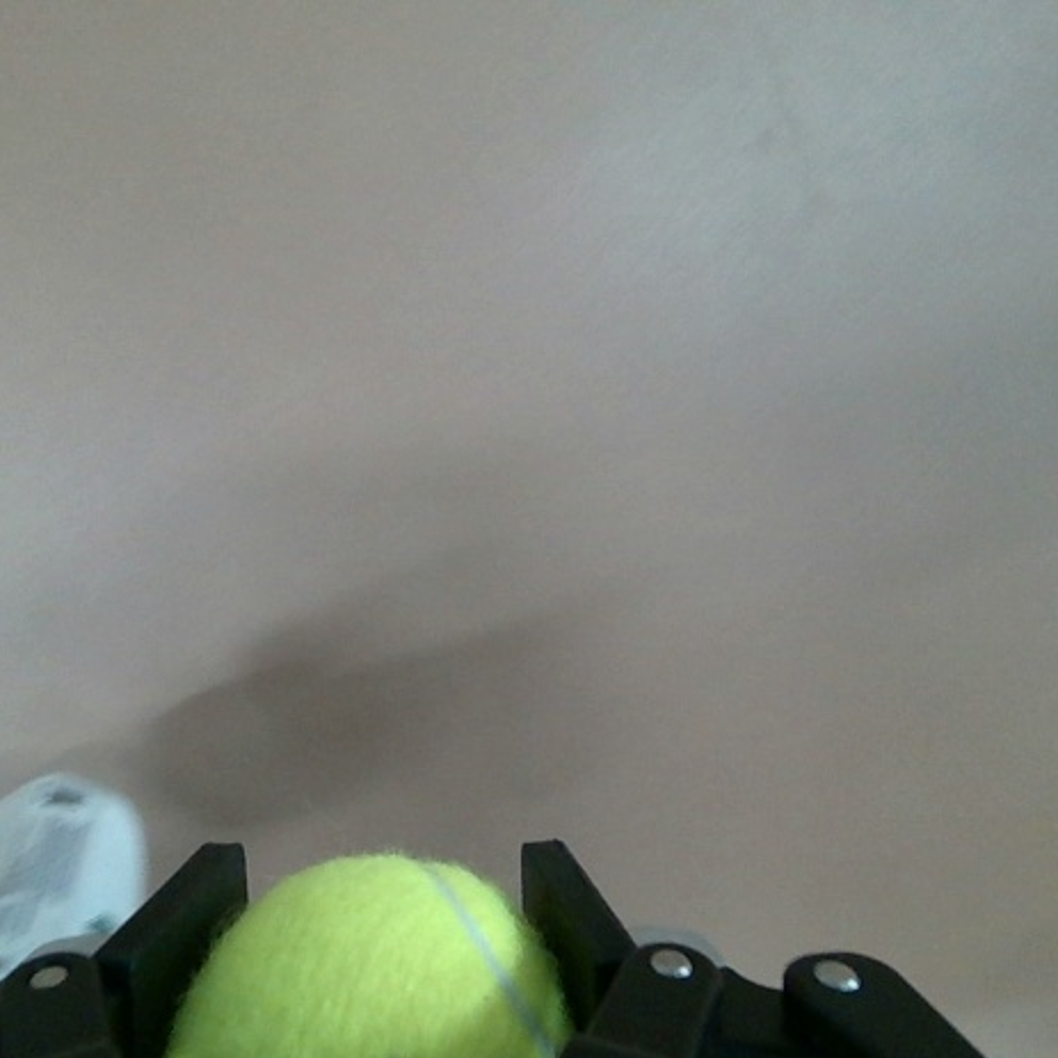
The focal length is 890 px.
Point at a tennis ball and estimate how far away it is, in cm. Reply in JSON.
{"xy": [382, 976], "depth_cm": 11.2}
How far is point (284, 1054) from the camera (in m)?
0.105
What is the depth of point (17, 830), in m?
0.333
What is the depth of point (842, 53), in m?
0.330
